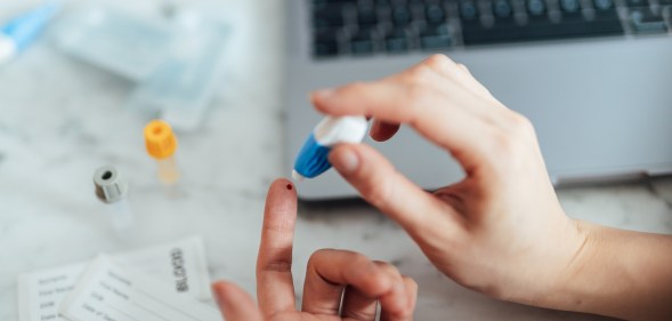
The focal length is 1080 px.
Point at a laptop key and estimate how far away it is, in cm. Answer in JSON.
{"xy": [540, 31], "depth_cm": 61.8}
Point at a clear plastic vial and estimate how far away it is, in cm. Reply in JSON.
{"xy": [162, 151], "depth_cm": 55.2}
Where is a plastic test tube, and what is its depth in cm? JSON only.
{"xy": [114, 198], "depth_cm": 54.6}
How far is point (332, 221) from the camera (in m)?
0.580
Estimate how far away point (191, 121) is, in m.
0.614
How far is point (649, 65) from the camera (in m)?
0.607
